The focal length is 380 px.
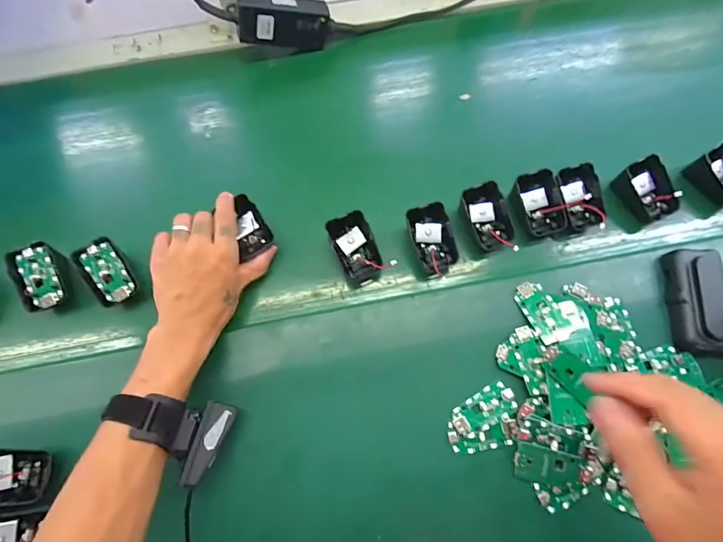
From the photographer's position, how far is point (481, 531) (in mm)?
354

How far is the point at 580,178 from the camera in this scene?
0.419 m

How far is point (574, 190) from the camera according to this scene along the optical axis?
0.422m

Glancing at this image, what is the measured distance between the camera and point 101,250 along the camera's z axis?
1.292 feet

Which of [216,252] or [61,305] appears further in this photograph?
[61,305]

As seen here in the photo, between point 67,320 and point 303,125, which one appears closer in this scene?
point 67,320

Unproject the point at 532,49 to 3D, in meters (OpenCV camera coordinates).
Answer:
(0.239, -0.310, 0.526)

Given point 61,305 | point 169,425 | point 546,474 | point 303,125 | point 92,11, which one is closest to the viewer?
point 169,425

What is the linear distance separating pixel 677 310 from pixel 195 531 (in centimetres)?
49.8

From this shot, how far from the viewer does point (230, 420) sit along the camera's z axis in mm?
340

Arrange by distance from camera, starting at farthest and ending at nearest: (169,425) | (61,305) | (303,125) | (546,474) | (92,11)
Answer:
(303,125), (92,11), (61,305), (546,474), (169,425)

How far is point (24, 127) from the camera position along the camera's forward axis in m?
0.618

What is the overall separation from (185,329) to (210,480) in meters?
0.133

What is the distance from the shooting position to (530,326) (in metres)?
0.378

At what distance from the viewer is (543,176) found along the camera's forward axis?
0.415m

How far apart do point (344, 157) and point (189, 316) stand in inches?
22.09

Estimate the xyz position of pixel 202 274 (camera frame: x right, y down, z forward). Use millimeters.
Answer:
(-147, 3, 348)

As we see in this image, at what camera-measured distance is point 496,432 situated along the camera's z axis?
1.171 feet

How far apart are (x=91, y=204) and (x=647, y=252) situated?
0.926 metres

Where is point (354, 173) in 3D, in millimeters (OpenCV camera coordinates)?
(-15, -221, 854)

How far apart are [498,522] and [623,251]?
0.312 meters

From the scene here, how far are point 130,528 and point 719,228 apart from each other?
0.622m
